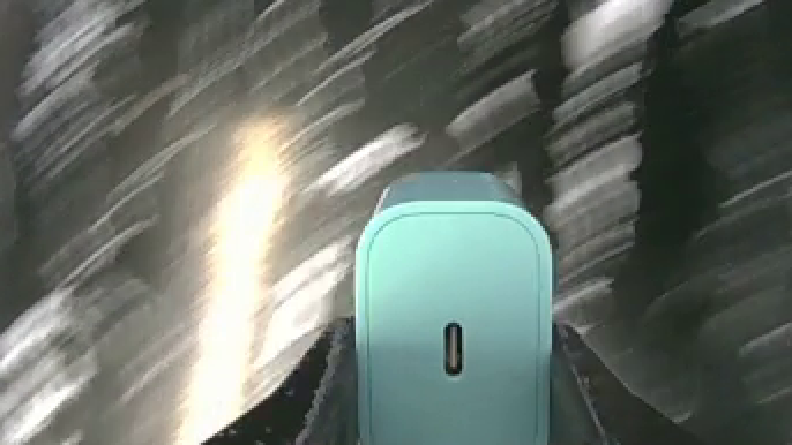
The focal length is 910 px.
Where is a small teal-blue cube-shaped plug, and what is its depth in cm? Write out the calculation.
Pixel: (453, 261)
Opposite edges: (356, 332), (550, 332)
Span in the image = 550 - 356 = 194 px
Actual span ≈ 2.7 cm
Depth = focal length * actual span / span in the image = 910 * 2.7 / 194 = 12.7 cm
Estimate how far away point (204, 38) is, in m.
0.315
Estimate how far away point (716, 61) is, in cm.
29.1
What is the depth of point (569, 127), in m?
0.300
